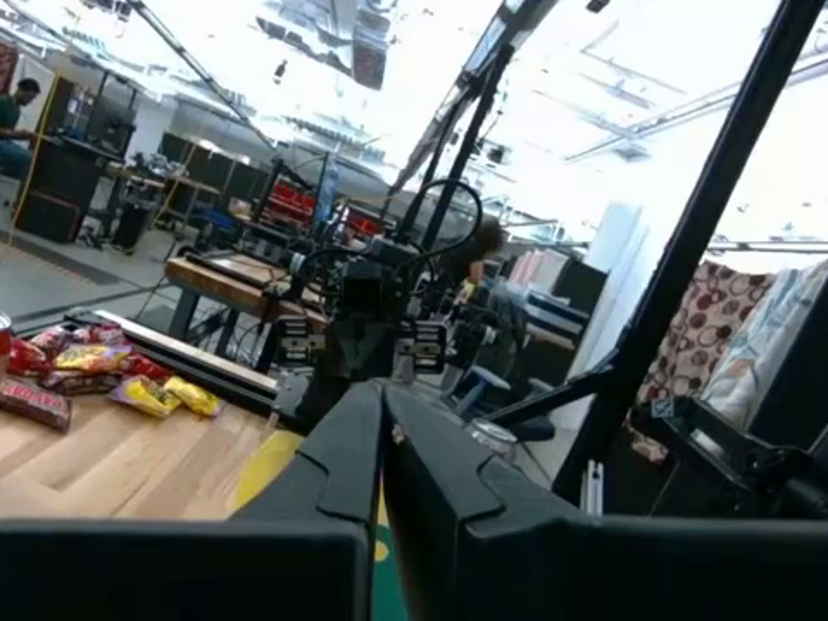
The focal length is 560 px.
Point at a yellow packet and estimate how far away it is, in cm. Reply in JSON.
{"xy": [200, 402], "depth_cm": 70.2}
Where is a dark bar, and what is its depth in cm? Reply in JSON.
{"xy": [711, 188], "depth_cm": 70.2}
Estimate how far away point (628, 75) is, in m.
4.174
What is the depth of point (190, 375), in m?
0.782
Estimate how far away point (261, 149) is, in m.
5.621
